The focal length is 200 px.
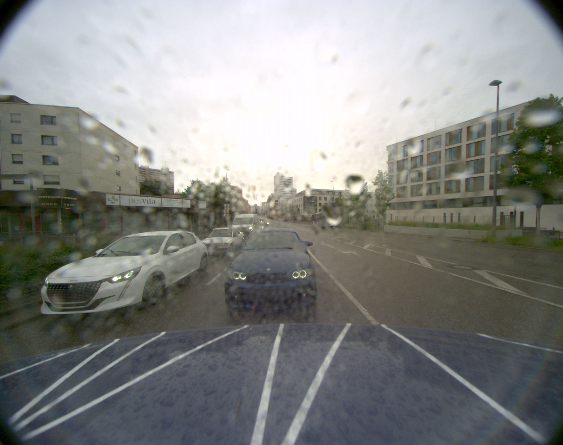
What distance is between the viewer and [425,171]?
145 feet

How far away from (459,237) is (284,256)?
1651 cm

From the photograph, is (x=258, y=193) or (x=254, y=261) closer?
(x=254, y=261)

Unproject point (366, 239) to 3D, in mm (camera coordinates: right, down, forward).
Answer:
(6674, 1217, 15694)

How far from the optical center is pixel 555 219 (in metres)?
30.9

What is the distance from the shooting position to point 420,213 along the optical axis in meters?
45.2

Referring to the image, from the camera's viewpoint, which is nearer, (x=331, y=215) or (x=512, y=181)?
(x=512, y=181)

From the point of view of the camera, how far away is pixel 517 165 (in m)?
11.4

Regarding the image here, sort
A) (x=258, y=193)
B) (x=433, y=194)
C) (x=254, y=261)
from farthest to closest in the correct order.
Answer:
(x=258, y=193), (x=433, y=194), (x=254, y=261)

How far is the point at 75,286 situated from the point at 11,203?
18.3m

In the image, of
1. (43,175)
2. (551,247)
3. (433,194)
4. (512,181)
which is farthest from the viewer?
(433,194)

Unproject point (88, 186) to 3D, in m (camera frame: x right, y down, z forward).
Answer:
(-28.56, -5.61, 29.13)

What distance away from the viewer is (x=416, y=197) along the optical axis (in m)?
45.8

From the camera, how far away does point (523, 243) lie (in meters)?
10.5

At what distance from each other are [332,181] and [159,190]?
4951cm

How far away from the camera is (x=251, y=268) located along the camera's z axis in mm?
3664

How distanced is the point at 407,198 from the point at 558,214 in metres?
21.6

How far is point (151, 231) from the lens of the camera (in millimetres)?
18450

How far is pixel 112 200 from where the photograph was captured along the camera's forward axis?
49.2ft

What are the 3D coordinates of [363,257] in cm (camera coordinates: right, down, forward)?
(361, 145, 884)

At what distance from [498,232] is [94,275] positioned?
18.0 m

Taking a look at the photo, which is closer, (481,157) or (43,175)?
(43,175)

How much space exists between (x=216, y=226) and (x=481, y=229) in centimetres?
3833
